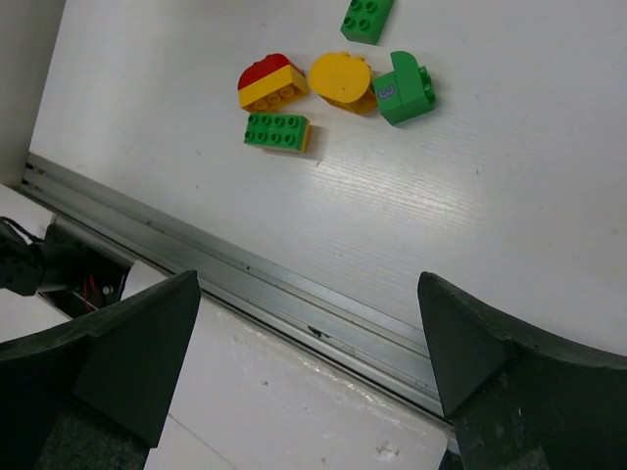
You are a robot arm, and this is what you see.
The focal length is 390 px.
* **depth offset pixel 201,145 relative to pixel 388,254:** 115 millimeters
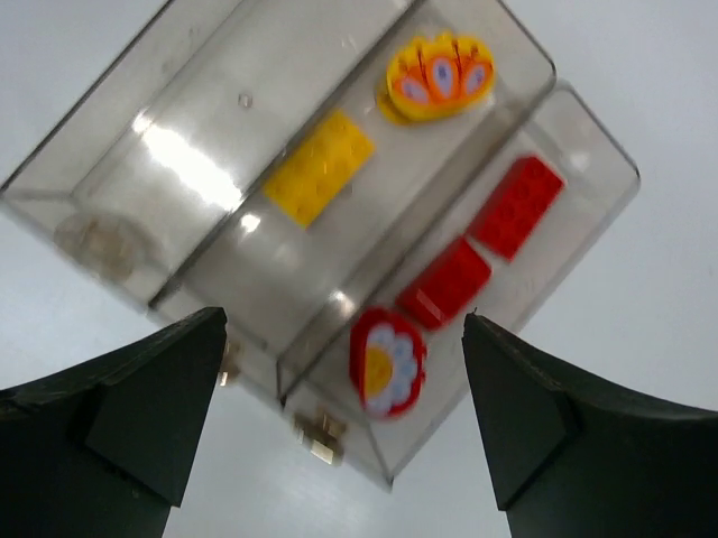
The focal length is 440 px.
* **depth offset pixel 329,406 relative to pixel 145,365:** 199 millimeters
